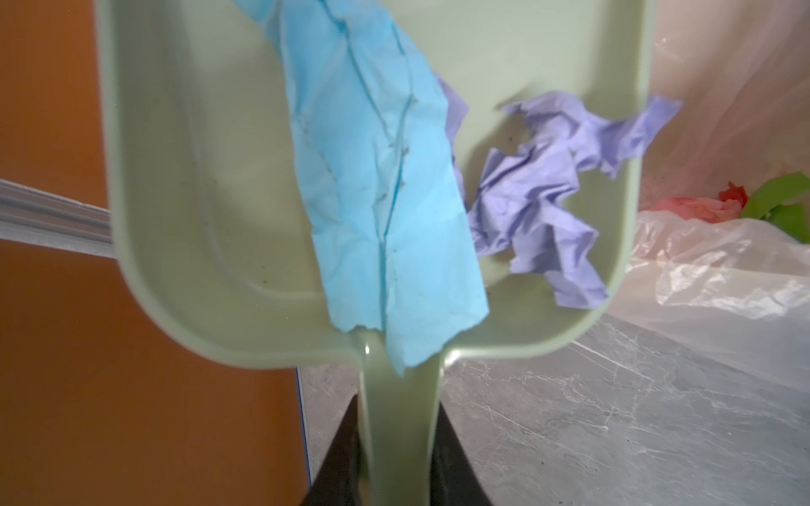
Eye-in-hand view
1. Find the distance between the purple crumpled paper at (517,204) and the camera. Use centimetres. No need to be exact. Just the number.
8
